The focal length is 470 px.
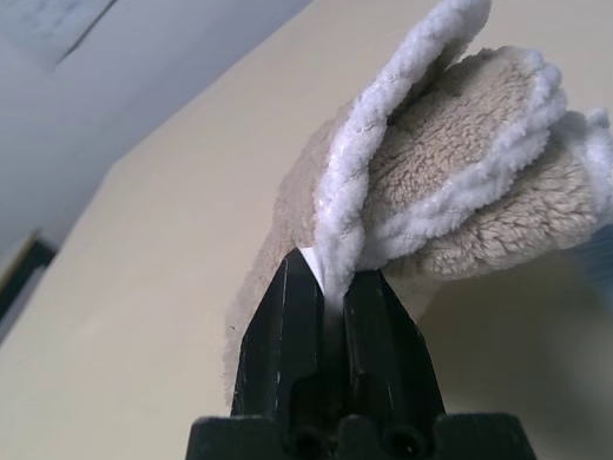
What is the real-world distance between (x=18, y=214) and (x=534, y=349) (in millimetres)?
1484

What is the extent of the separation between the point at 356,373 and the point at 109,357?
16.03 inches

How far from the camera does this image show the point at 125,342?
0.425 metres

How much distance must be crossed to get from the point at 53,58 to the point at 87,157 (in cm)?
27.8

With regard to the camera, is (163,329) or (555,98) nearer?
(555,98)

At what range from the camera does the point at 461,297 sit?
0.750ft

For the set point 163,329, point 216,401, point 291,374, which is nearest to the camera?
point 291,374

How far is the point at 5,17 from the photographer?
0.919 meters

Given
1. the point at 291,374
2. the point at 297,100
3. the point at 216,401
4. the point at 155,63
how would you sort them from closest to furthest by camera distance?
the point at 291,374 < the point at 216,401 < the point at 297,100 < the point at 155,63

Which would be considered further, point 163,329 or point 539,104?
point 163,329

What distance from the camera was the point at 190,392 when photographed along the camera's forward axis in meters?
0.313

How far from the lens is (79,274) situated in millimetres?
673

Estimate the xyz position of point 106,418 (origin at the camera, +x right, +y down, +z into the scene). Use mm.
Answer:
(-159, 150, 358)

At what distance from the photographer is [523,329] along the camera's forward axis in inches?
7.87

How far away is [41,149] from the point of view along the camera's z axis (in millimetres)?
1162

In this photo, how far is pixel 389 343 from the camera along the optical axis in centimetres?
8.5

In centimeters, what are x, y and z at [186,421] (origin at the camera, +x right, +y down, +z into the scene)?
(-7.7, 12.4, 29.5)

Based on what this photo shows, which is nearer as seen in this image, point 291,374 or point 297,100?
point 291,374

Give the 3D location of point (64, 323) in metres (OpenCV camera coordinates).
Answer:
(-0.310, 0.121, 0.572)

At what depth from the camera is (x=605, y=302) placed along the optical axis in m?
0.186

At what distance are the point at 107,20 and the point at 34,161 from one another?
47.7 centimetres

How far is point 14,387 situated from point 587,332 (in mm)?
602

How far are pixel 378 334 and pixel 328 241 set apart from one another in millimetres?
24
